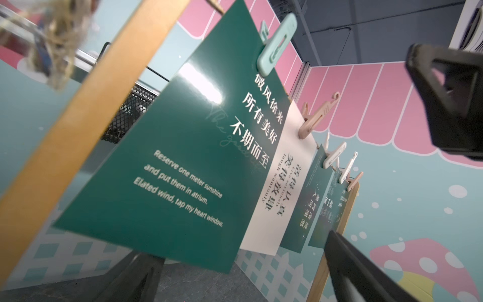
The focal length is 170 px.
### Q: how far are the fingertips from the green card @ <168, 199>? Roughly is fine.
5 cm.

